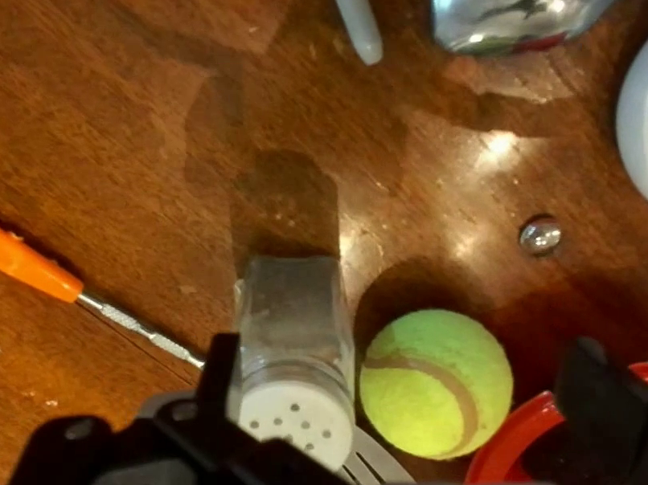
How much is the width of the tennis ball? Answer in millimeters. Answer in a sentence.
I'd put it at 60 mm.
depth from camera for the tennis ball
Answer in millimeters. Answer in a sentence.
It's 228 mm away.
